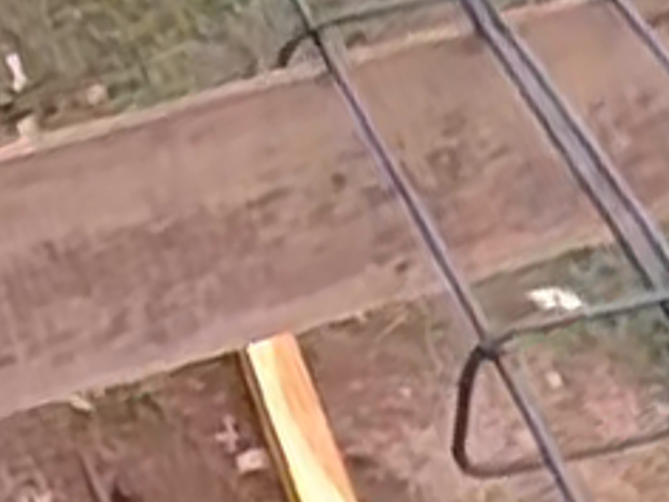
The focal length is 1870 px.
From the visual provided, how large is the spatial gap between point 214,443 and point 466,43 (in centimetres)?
95.0

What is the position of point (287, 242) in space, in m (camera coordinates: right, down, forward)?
(-0.025, -0.004, 0.993)

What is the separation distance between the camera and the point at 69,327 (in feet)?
3.16

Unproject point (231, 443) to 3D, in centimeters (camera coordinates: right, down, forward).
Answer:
(-10.3, 19.1, 184.7)

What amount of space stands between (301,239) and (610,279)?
3.755ft

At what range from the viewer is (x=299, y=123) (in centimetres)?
94.3

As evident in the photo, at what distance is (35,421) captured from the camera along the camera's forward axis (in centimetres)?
184.0

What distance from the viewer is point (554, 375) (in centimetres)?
191.9

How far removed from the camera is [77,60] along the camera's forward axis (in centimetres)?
244.0

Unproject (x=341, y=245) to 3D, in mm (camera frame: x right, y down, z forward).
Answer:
(4, -3, 1008)

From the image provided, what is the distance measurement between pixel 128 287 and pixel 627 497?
41.13 inches

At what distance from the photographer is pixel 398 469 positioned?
1786 millimetres

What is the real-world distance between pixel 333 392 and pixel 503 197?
927mm

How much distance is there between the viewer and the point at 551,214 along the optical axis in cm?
106.7

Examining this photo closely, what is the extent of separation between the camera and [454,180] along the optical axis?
1.01 metres

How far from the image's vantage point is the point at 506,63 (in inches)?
38.57
